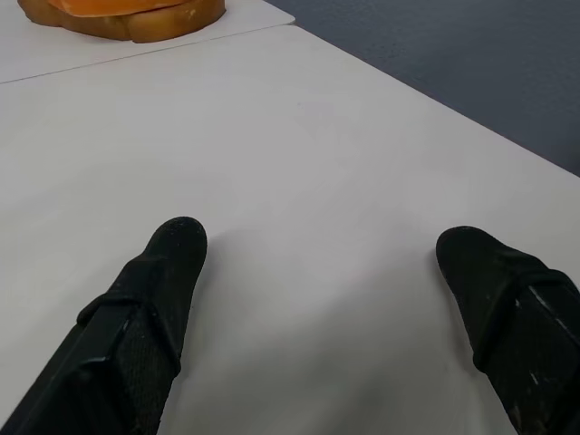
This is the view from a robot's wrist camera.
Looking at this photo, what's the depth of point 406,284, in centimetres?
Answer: It's roughly 10.4 centimetres from the lens.
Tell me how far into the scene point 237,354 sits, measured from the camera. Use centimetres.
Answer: Its depth is about 9.0 centimetres.
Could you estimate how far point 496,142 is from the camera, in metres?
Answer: Somewhere near 0.156 metres.
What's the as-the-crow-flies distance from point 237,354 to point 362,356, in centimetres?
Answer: Looks like 3.1 centimetres.
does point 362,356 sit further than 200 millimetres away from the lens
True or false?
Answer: false
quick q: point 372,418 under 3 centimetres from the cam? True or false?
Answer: false
